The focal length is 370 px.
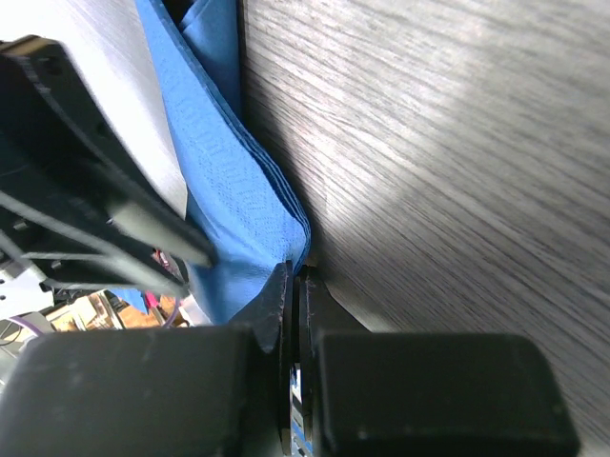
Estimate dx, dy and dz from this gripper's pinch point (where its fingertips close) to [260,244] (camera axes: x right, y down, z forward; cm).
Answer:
(-1.6, -1.1, 0.5)

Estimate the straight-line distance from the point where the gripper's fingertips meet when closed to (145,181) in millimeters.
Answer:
92

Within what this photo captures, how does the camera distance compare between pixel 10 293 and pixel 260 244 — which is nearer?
pixel 260 244

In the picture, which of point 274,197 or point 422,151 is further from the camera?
point 274,197

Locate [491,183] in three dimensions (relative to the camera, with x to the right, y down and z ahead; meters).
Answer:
(0.033, -0.008, 0.066)

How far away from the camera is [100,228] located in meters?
0.164

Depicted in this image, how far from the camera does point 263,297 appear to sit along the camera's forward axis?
0.104 metres

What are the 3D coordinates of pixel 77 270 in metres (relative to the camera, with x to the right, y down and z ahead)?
(-0.119, 0.022, 0.193)

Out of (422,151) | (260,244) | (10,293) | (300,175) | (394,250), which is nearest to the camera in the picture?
(422,151)

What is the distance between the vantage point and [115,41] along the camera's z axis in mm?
220

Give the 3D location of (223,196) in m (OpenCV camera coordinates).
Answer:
(-0.034, -0.013, 0.153)

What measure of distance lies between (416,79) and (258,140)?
7.4 cm

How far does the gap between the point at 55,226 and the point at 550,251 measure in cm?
17.7

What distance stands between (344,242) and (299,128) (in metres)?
0.038

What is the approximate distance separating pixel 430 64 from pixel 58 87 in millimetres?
166

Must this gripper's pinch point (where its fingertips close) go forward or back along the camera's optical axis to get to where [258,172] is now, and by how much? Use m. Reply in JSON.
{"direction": "back", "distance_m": 0.025}

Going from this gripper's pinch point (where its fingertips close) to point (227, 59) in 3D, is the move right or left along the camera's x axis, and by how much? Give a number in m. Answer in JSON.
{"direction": "left", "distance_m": 0.021}

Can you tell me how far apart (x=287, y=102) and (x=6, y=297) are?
0.447m

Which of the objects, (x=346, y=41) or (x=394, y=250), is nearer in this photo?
(x=346, y=41)

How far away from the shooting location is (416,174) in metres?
0.079

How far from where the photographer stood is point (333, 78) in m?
0.086

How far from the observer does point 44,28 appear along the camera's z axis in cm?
44.1

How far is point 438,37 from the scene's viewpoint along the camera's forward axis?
60 millimetres

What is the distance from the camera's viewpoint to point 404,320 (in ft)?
0.369

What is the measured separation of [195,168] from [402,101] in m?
0.105

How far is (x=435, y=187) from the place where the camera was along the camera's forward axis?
0.077 metres

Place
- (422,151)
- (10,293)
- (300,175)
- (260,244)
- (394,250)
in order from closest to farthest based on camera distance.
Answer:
(422,151)
(394,250)
(300,175)
(260,244)
(10,293)
